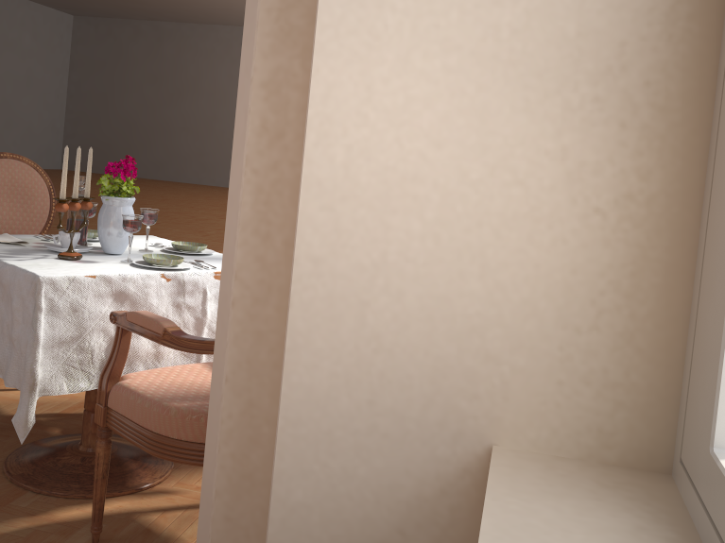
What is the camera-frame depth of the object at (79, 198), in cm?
236.9
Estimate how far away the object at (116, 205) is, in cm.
254.4
